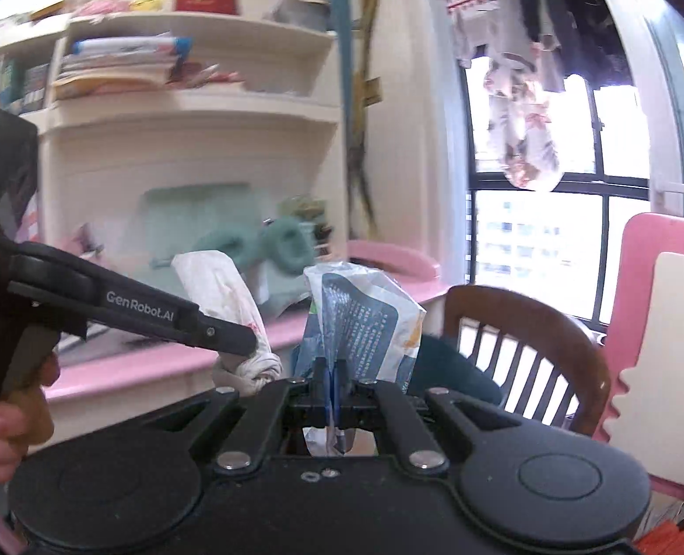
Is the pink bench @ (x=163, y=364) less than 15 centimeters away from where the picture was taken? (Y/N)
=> N
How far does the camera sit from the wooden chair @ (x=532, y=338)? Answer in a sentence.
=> The wooden chair @ (x=532, y=338) has a depth from the camera of 45.4 centimeters.
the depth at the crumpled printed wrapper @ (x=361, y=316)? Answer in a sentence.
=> The distance between the lens and the crumpled printed wrapper @ (x=361, y=316) is 13.8 centimeters.
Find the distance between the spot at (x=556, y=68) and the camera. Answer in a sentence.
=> The spot at (x=556, y=68) appears at a camera distance of 99.7 centimeters.
